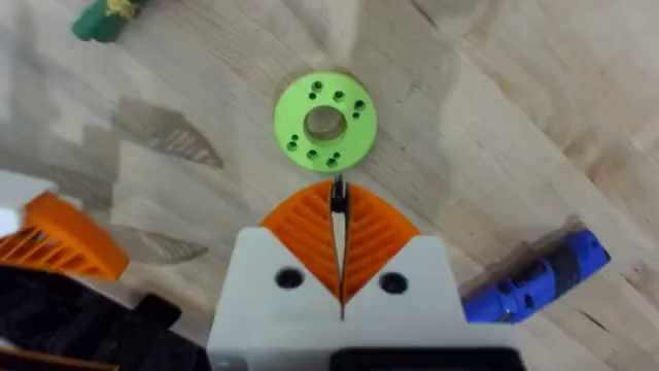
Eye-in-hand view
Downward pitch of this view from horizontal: 62 degrees
